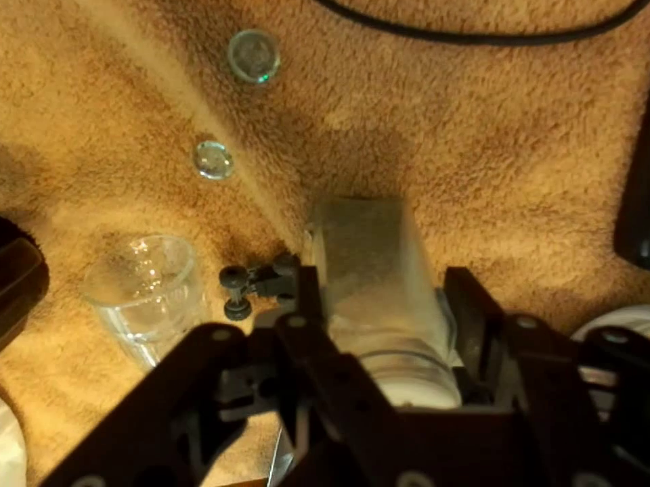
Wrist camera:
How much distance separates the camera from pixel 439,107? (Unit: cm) 20.3 centimetres
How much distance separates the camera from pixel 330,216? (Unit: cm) 19.7 centimetres
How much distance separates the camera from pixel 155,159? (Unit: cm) 22.2 centimetres
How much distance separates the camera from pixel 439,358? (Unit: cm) 14.5 centimetres
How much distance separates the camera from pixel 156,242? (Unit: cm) 23.4 centimetres
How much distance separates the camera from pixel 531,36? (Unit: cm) 18.7 centimetres
